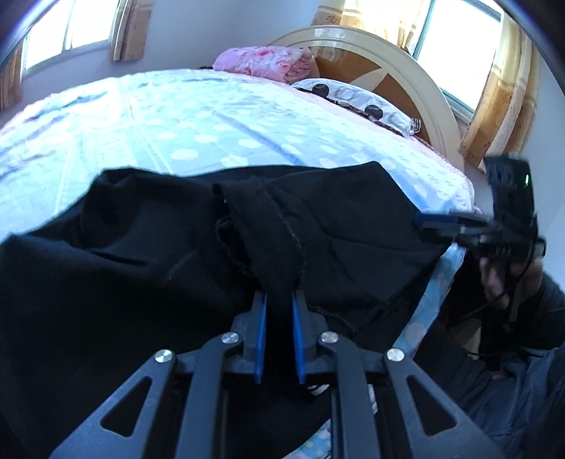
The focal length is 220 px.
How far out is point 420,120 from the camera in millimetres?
836

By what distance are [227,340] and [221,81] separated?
34.93 inches

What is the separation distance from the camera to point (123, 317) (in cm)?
8.4

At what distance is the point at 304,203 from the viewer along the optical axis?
17.2cm

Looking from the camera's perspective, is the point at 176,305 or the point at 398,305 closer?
the point at 176,305

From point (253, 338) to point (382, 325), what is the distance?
0.371ft

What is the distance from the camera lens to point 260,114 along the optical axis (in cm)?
38.4

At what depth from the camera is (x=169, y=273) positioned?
96mm

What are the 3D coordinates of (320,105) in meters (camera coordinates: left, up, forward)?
(-0.170, 0.513, 0.689)

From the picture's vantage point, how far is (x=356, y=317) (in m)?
0.133

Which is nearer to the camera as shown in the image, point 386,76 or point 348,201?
point 348,201

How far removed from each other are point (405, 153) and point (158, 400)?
569 millimetres

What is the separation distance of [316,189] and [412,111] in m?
1.173

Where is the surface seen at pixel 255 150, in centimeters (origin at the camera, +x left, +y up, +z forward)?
(2.5, 11.5, 25.7)

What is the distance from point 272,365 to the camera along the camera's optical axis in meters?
0.102

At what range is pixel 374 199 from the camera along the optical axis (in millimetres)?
226

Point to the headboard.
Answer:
(406, 67)

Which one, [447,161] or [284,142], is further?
[447,161]
